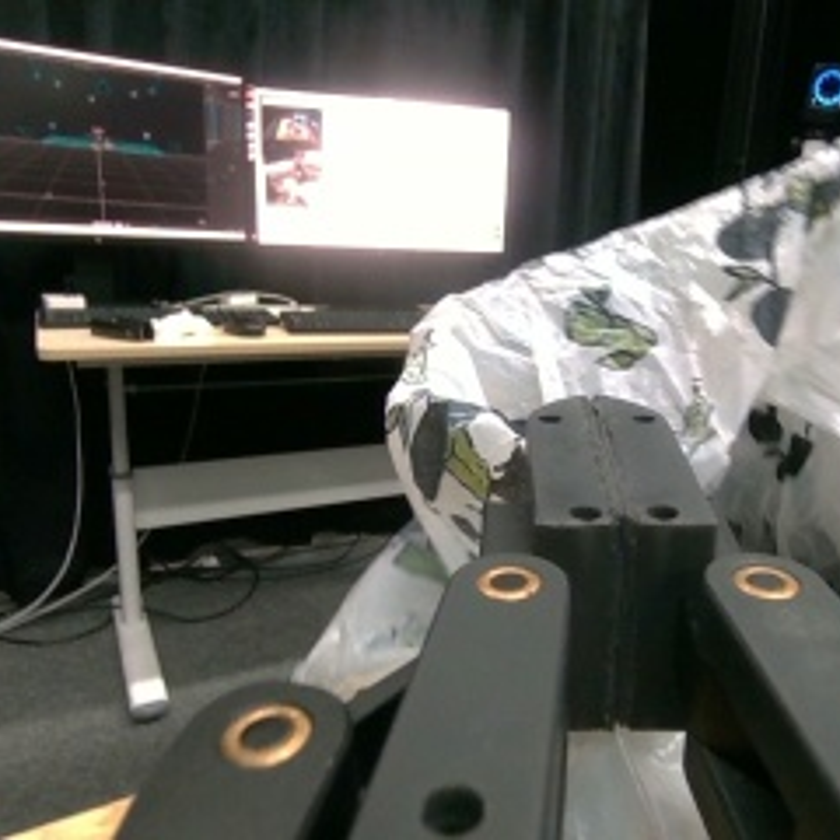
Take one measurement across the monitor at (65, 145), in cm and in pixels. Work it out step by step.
Physical span: about 33.5 cm
Endpoints: (63, 232), (69, 50)
Apparent span = sqrt((69 - 63)^2 + (232 - 50)^2) = 182 px
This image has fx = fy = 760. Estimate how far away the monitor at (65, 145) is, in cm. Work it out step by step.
Depth = focal length * physical span / apparent span = 760 * 33.5 / 182 = 139.9 cm
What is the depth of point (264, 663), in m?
1.626
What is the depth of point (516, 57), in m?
2.114
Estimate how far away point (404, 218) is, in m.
1.756
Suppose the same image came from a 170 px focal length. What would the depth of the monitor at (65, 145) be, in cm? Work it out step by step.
Depth = focal length * physical span / apparent span = 170 * 33.5 / 182 = 31.3 cm
